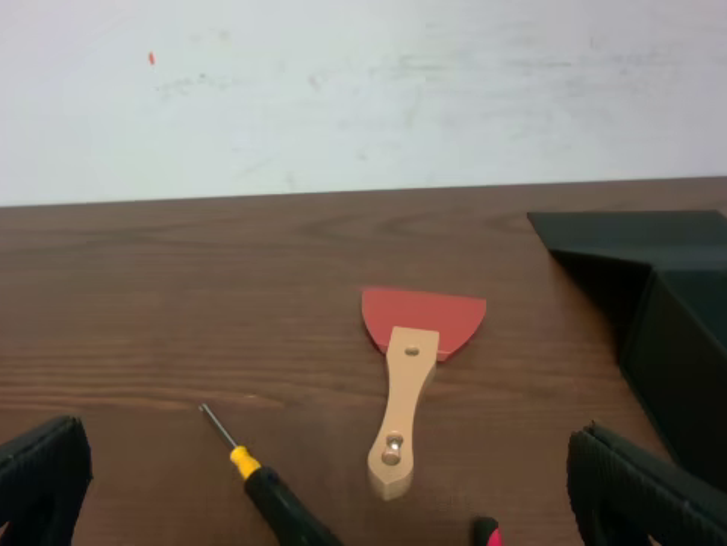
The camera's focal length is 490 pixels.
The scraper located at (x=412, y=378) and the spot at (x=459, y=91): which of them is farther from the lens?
spot at (x=459, y=91)
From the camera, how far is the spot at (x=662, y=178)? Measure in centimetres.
62.6
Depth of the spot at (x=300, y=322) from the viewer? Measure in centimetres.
39.5
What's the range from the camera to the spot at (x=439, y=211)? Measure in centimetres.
56.1
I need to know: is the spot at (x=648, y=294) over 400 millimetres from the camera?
no
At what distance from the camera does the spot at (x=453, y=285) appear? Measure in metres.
0.437
